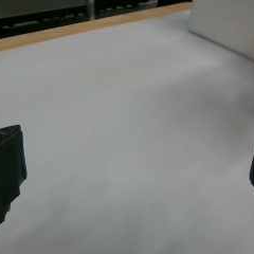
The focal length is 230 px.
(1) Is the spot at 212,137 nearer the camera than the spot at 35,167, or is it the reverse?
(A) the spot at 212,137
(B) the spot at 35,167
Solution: (B)
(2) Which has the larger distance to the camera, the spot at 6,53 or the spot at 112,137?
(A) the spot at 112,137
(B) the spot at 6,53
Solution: (B)
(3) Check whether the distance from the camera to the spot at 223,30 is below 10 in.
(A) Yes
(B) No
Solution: (B)
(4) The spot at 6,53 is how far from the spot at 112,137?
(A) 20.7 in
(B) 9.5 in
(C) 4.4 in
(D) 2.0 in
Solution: (B)
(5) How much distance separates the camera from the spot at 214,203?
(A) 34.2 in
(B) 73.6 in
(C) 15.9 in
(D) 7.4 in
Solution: (D)
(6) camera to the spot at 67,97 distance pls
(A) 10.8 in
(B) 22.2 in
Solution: (A)
